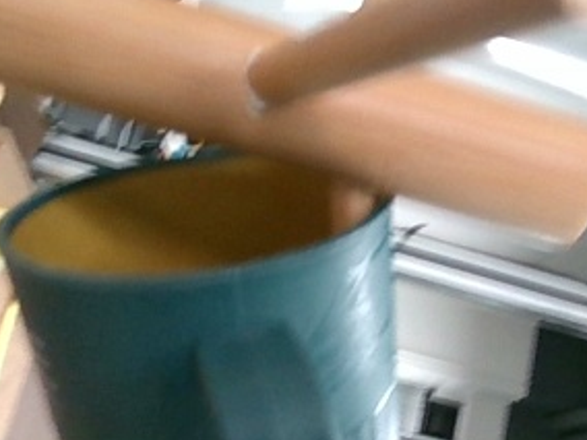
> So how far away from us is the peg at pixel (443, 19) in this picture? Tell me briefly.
Looks like 9.4 centimetres.
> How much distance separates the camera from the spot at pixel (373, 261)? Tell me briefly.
Approximately 14.0 centimetres.
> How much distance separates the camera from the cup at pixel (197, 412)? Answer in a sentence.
It's about 13.2 centimetres away.
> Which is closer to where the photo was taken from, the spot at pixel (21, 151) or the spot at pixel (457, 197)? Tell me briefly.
The spot at pixel (457, 197), it seems.
